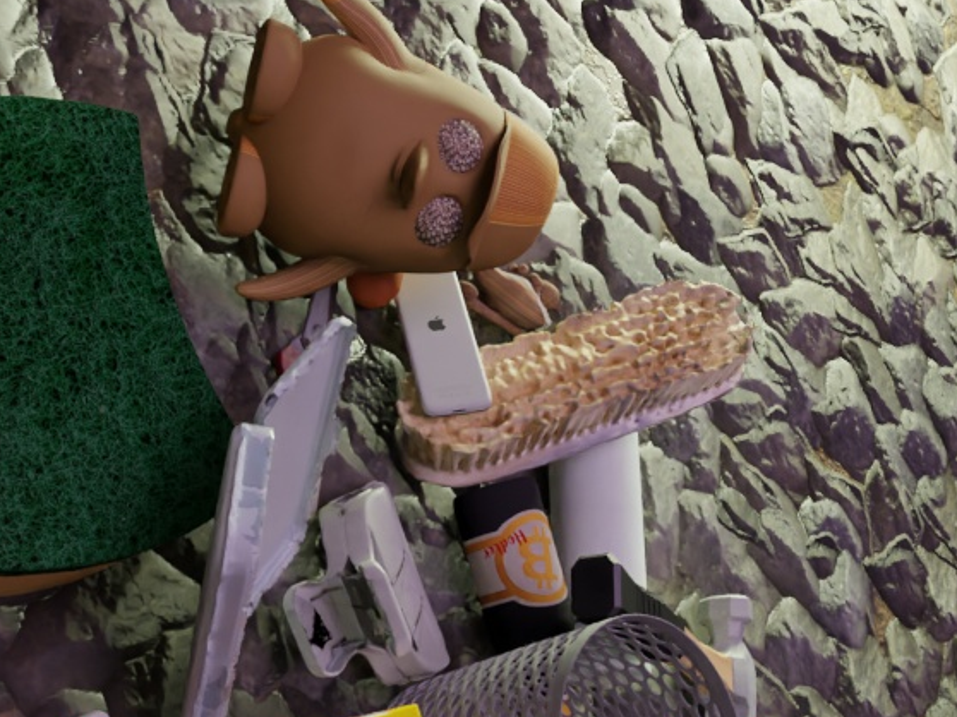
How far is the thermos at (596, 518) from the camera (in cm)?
111.9
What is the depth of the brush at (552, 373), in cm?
106.8
